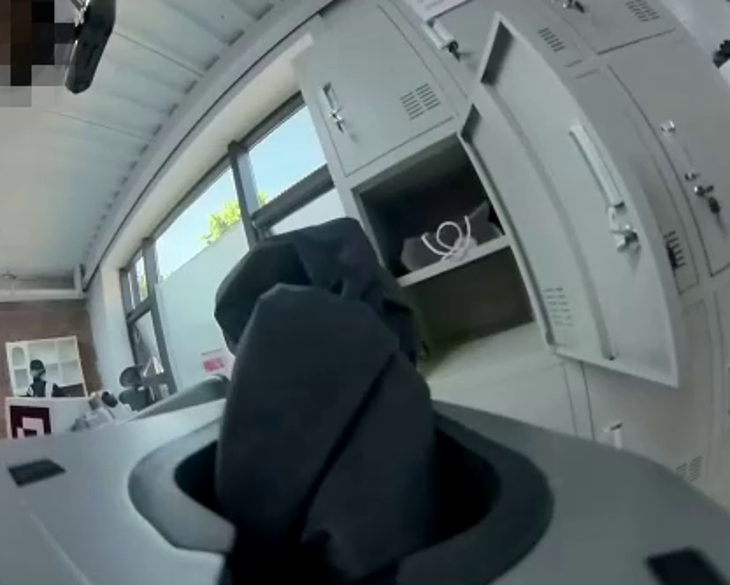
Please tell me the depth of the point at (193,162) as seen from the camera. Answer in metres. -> 1.60 metres or so.
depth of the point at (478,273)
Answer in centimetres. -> Close to 80 centimetres.
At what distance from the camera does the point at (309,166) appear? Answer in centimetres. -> Roughly 143 centimetres from the viewpoint.
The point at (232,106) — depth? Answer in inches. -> The point at (232,106) sits about 51 inches away.
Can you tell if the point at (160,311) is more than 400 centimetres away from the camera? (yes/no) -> no
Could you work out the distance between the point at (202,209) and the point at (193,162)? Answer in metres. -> About 0.42 metres.
